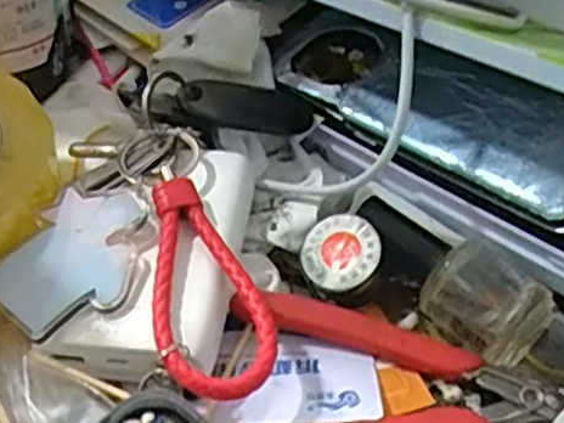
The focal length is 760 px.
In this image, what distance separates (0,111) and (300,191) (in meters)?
0.13

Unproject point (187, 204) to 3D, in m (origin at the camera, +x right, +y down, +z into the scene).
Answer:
(-0.035, -0.002, 0.280)

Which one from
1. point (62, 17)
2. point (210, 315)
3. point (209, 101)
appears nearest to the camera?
point (210, 315)

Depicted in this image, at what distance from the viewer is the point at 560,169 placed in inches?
11.21

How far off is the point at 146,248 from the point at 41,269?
37 millimetres

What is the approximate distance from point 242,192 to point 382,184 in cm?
5.8

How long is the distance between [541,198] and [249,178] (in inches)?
4.49

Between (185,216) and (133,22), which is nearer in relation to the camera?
(185,216)

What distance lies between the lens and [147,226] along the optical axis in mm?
280

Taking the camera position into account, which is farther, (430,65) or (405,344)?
(430,65)

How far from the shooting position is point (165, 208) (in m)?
0.28

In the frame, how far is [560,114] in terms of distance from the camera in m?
0.30

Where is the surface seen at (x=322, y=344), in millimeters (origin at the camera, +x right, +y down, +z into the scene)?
(15, 48, 278)

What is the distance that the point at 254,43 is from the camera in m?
0.36

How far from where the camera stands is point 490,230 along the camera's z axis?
0.961ft

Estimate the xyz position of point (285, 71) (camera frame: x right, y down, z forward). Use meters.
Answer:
(0.001, -0.067, 0.366)

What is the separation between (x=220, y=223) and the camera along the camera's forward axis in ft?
0.95

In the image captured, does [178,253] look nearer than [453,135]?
Yes

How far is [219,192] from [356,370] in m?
0.09

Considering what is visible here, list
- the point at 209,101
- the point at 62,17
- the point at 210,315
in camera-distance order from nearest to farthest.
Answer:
the point at 210,315
the point at 209,101
the point at 62,17

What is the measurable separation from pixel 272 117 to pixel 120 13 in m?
0.13

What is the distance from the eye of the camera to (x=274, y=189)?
32.5 centimetres

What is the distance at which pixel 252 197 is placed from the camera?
31.8 centimetres
